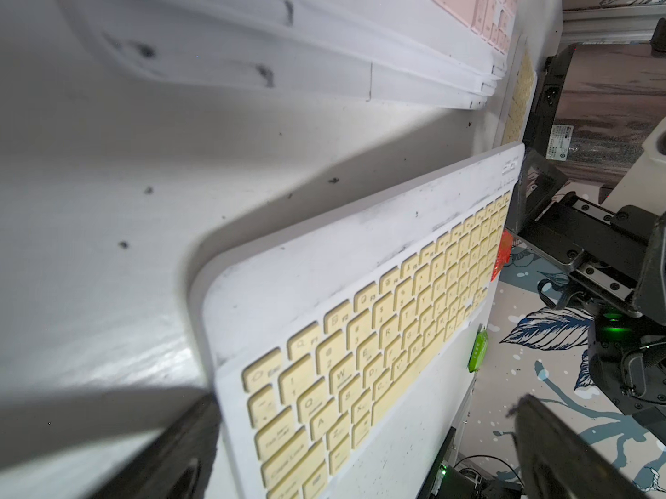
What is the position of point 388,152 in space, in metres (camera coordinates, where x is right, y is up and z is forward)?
(0.026, 0.041, 0.137)

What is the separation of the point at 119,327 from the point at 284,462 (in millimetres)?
87

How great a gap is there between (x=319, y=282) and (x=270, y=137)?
4.6 cm

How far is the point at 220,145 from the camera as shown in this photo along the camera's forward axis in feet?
0.252

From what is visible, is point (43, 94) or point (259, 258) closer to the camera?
point (43, 94)

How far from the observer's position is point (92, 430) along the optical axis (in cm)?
7.6

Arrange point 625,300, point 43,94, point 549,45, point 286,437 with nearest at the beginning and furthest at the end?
point 43,94 < point 286,437 < point 625,300 < point 549,45

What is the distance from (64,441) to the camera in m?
0.072

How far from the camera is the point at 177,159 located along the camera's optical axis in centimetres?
7.0

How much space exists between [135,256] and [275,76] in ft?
0.165

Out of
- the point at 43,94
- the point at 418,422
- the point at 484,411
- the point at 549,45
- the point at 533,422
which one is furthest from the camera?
the point at 484,411

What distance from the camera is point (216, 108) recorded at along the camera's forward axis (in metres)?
0.073

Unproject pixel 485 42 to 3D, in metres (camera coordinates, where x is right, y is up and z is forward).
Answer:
(0.084, 0.106, 0.157)

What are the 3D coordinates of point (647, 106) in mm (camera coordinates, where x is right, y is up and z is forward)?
(387, 164, 334)

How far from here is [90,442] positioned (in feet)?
0.251

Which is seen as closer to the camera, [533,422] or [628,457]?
[533,422]

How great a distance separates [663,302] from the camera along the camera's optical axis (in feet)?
0.562

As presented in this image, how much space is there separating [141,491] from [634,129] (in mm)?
535

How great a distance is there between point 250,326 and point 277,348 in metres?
0.017

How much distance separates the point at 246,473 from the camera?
11.5cm

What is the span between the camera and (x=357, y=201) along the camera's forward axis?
11.7 centimetres

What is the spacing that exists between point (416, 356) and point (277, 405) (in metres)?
0.109

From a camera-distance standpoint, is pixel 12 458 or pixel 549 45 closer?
pixel 12 458
